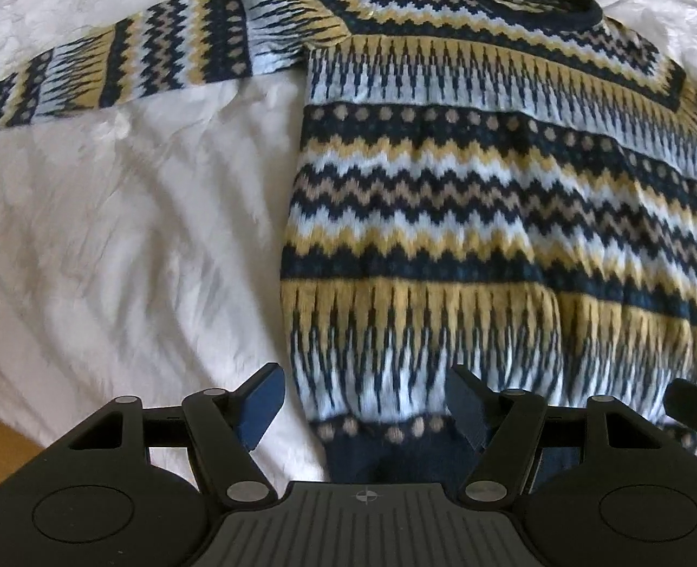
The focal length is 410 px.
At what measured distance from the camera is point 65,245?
0.817 feet

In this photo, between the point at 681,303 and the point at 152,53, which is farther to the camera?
the point at 152,53

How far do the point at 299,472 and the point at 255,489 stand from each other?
7.94 inches

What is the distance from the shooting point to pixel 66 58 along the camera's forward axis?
0.950 ft

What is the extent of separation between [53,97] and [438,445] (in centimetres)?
45.0

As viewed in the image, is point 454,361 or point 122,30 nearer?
point 454,361

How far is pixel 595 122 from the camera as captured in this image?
269 mm

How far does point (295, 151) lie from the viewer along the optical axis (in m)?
0.275

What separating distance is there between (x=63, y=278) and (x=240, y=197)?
0.150 m

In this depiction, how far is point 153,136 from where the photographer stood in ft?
0.915

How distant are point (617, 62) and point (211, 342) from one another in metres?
0.450

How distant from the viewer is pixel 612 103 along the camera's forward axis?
0.281 meters

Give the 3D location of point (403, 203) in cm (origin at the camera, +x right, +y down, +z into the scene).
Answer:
(3.6, -5.2, 25.9)

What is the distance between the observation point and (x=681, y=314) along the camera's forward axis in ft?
0.760

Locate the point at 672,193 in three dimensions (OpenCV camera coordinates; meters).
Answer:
(0.277, -0.077, 0.256)

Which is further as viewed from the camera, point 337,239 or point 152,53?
point 152,53

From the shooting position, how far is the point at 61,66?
28.7cm

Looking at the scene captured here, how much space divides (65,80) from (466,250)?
397 millimetres

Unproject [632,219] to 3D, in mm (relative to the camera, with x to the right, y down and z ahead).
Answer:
(218, -49, 250)

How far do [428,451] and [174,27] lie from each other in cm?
40.9

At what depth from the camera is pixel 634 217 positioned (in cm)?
25.0
